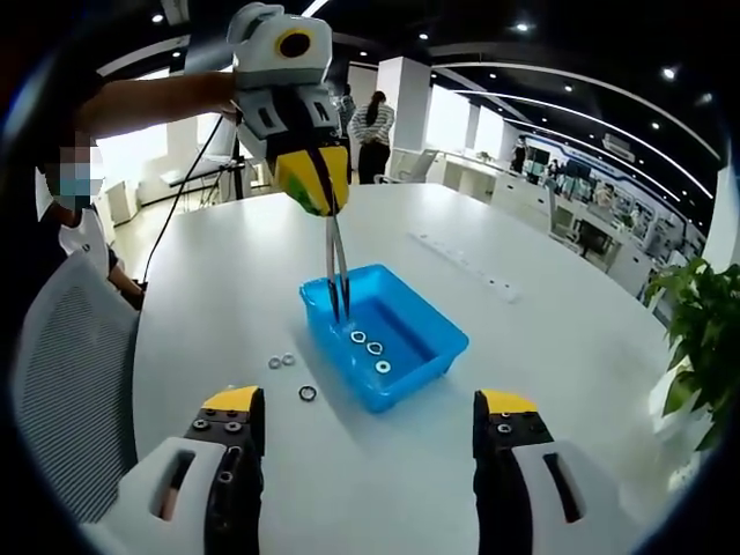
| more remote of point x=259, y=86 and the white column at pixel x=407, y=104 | the white column at pixel x=407, y=104 |
